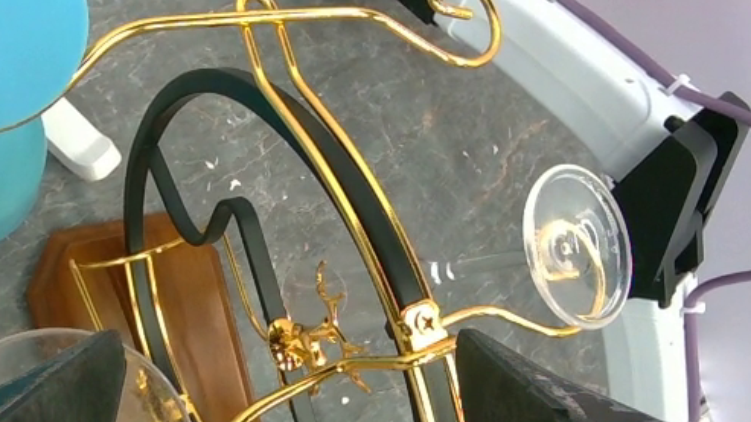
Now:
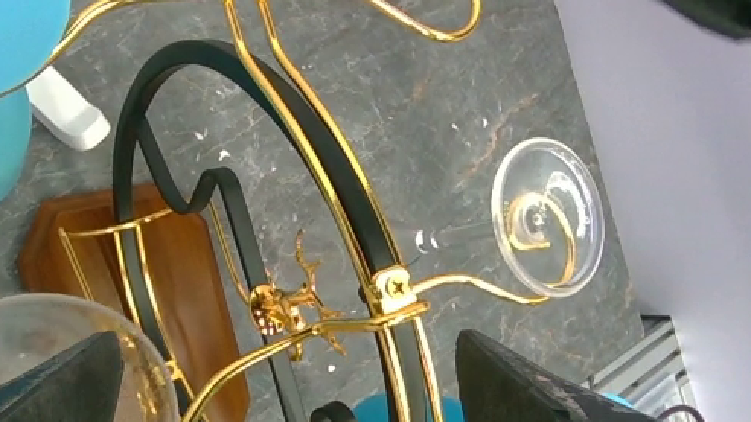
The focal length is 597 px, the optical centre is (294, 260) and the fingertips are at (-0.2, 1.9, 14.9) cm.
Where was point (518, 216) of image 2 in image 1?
[547, 245]
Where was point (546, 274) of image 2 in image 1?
[576, 305]
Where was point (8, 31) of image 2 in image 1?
[25, 59]
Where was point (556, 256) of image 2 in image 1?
[586, 286]
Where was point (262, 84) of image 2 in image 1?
[281, 111]
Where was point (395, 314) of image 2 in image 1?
[425, 352]
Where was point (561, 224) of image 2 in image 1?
[589, 253]
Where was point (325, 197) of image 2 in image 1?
[348, 226]
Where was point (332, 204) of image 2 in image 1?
[356, 234]
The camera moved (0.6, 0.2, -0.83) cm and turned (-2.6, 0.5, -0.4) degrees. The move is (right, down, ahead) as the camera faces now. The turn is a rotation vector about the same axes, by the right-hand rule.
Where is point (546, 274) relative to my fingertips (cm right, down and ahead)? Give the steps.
In image 1: (576, 305)
Lens distortion: small
Corrected for the turn = (576, 305) rotated by (2.6, -0.5, 0.4) degrees = (569, 280)
Parallax in x = 569 - 546 = 23 px
Pixels from centre = 569 - 294 = 275 px
Depth = (focal length * move right - pixels from centre * move ahead) / parallax = (597 * 0.6 - 275 * (-0.83)) / 23 = (358.2 - (-228.25)) / 23 = 586.45 / 23 = 25.5 cm
Right of the camera = (x - centre x) * depth / focal length = (546 - 294) * 25.5 / 597 = 10.8 cm
Down from the camera = (y - centre y) * depth / focal length = (274 - 260) * 25.5 / 597 = 0.6 cm
From the fingertips = (right, down, depth) - fingertips = (10.8, 0.6, 25.5) - (-0.2, 1.9, 14.9) = (11.0, -1.3, 10.6) cm
Is that point where the fingertips would close? no
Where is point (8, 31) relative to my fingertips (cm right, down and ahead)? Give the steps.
In image 1: (25, 59)
Lens distortion: small
Corrected for the turn = (25, 59) rotated by (2.6, -0.5, 0.4) degrees = (16, 26)
Parallax in x = 16 - 8 = 8 px, too small to triangulate
Depth by eye: about 16.3 cm
Right of the camera: about -7.9 cm
Down from the camera: about -6.4 cm
From the fingertips = (right, down, depth) - fingertips = (-7.9, -6.4, 16.3) - (-0.2, 1.9, 14.9) = (-7.7, -8.3, 1.4) cm
Is that point where the fingertips would close? no
